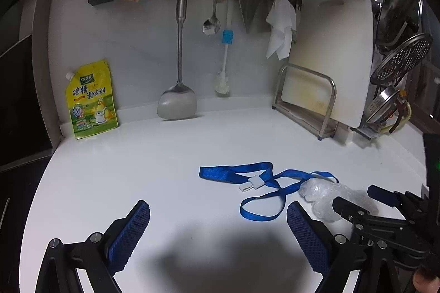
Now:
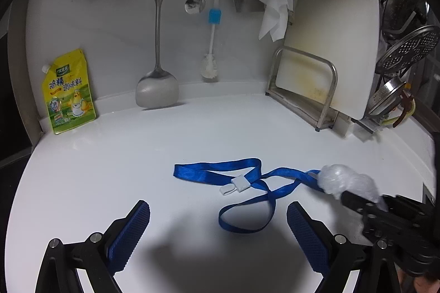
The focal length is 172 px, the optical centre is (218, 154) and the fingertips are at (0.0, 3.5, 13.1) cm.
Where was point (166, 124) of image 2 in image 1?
[187, 134]
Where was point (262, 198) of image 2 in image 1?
[275, 194]
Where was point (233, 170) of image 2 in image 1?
[249, 172]
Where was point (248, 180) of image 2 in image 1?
[262, 179]
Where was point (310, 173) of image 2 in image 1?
[313, 174]
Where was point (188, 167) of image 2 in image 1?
[211, 169]
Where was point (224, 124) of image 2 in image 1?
[237, 134]
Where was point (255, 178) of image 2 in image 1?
[268, 178]
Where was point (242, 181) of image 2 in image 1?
[257, 180]
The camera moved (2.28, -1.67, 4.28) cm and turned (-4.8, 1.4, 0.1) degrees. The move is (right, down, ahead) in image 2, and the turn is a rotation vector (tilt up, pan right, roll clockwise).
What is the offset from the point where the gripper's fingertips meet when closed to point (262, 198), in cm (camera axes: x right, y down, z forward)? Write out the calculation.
Same point in image 1: (275, 194)
Lens distortion: small
Without the rotation = (275, 194) rotated by (4.8, -1.4, -0.1) degrees = (270, 179)
Shift in y = 179 - 198 = -19 px
Pixels from centre = 179 - 154 = 25 px
Depth = (focal length · move down - pixels from centre · move ahead) / shift = (172 · (-1.67) - 25 · 4.28) / (-19) = (-287.24 - 107) / (-19) = -394.24 / (-19) = 20.7 cm
Right of the camera ≈ 5.6 cm
Down from the camera ≈ 5.6 cm
From the fingertips = (right, down, depth) - fingertips = (5.6, 5.6, 20.7) - (0.0, 3.5, 13.1) = (5.6, 2.1, 7.6) cm
Between the fingers? no
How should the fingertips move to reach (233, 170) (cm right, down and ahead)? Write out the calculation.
Same point in image 1: (249, 172)
Lens distortion: small
Without the rotation = (249, 172) rotated by (4.8, -1.4, -0.1) degrees = (245, 157)
Shift in y = 157 - 170 = -13 px
Pixels from centre = 157 - 154 = 3 px
Depth = (focal length · move down - pixels from centre · move ahead) / shift = (172 · (-1.67) - 3 · 4.28) / (-13) = (-287.24 - 12.84) / (-13) = -300.08 / (-13) = 23.1 cm
Right of the camera = (x - centre x) · depth / focal length = (233 - 218) · 23.1 / 172 = 2.0 cm
Down from the camera = (y - centre y) · depth / focal length = (170 - 154) · 23.1 / 172 = 2.1 cm
From the fingertips = (right, down, depth) - fingertips = (2.0, 2.1, 23.1) - (0.0, 3.5, 13.1) = (2.0, -1.4, 10.0) cm
Between the fingers? no
